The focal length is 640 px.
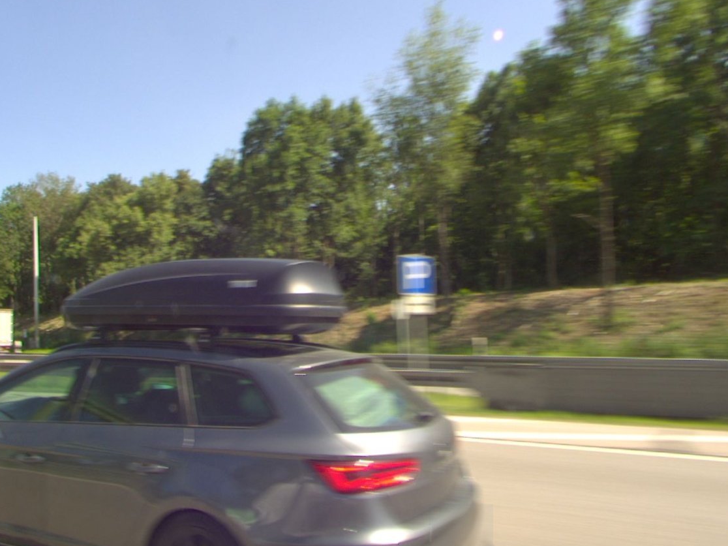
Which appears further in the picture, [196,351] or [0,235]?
[0,235]

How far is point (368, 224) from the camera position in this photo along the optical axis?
60.3 meters

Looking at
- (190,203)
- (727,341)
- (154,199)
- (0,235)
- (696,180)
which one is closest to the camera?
(727,341)

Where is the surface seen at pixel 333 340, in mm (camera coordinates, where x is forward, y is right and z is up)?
(3255, -165, -332)

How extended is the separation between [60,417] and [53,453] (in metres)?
0.53

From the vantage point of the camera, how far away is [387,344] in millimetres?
3197

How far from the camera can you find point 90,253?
158ft

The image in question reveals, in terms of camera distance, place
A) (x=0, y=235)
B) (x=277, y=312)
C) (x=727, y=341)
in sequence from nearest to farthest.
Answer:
(x=277, y=312)
(x=727, y=341)
(x=0, y=235)

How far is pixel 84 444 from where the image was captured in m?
3.25

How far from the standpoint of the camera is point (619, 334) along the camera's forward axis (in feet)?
90.5

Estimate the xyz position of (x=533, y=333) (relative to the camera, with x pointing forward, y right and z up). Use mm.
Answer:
(30689, 7733, -2726)

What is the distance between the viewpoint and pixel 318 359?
297cm

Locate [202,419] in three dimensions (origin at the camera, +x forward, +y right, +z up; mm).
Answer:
(3053, -799, -696)

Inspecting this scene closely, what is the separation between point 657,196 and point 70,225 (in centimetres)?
5704

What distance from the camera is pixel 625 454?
8221mm

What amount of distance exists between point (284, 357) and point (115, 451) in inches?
40.7

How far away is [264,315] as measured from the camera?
126 inches

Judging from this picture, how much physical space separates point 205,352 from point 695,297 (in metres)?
29.0

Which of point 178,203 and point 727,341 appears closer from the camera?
point 727,341

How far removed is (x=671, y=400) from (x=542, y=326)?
66.3ft

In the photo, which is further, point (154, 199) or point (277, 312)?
point (154, 199)

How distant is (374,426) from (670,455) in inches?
259

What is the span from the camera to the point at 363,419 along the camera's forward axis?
2.73m
